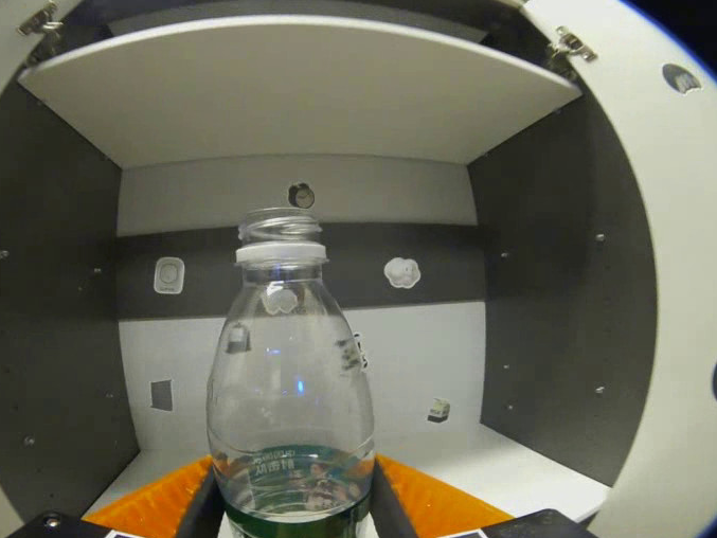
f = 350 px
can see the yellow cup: nope
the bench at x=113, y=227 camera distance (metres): not in frame
pixel of the bottle: x=291, y=422
the point at x=321, y=388 vs the point at x=387, y=294 closest: point at x=321, y=388
